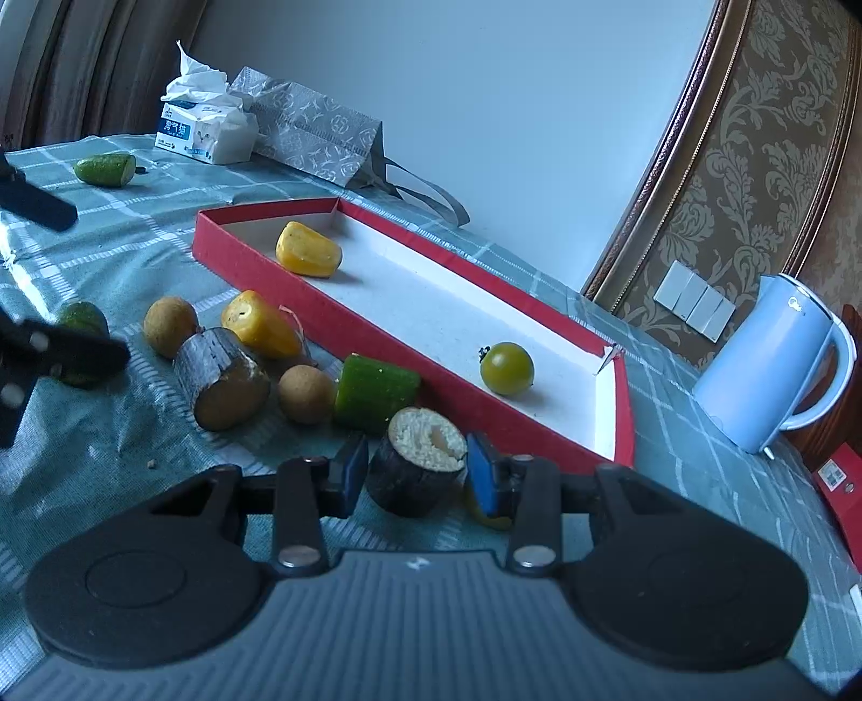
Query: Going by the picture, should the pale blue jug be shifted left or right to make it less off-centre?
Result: left
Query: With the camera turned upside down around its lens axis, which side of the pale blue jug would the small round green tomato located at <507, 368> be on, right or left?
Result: right
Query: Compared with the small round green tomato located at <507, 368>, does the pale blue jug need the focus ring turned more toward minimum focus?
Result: no
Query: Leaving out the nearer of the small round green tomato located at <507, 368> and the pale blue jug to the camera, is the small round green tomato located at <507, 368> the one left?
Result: no
